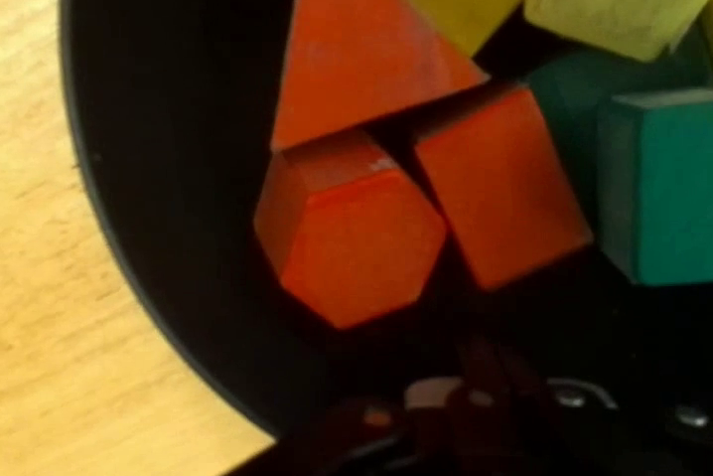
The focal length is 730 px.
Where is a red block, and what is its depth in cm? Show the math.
Location: (351, 228)
Endpoints: (306, 144), (391, 310)
Span in the image = sqrt((391 - 306)**2 + (310 - 144)**2) = 186 px
Actual span ~ 4.0 cm
Distance from the camera = focal length * actual span / span in the image = 730 * 4.0 / 186 = 15.7 cm
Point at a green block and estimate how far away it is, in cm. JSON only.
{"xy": [690, 141], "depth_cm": 12.8}
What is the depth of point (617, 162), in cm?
14.1
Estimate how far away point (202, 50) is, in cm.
15.7
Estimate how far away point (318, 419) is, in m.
0.12
